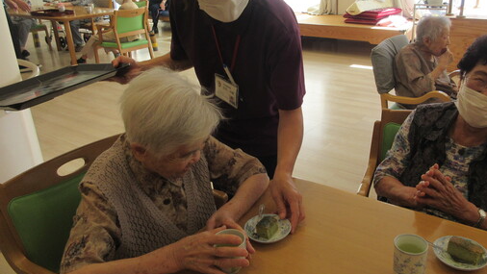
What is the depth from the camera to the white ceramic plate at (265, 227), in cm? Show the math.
Edges: (244, 228), (291, 228)
Physical size parallel to the image plane ≈ 13.1 cm
Apparent size = 291 − 244 = 47 px
Focal length ≈ 400 px
Depth = focal length × physical size ÷ apparent size = 400 × 13.1 ÷ 47 = 111.5 cm
